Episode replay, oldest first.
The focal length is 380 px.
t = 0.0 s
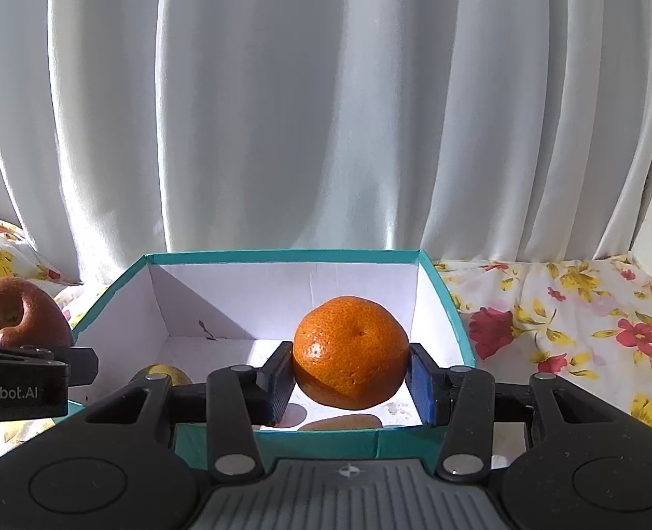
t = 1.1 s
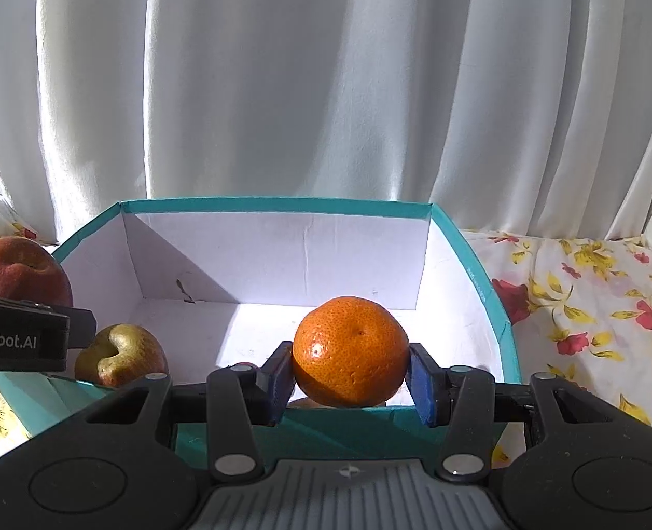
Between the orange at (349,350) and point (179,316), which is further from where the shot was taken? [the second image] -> point (179,316)
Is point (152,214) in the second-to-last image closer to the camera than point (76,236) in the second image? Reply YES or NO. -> NO
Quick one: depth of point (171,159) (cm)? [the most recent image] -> 41.4 cm
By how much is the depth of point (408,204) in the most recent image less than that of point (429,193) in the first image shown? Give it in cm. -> 17.9 cm
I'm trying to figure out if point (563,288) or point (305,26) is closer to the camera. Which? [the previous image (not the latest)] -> point (305,26)
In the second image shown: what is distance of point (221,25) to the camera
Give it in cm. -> 34.1 cm
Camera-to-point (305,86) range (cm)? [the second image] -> 39.6 cm
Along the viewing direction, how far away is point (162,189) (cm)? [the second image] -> 43.2 cm
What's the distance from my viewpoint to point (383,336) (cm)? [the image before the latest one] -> 12.9 cm
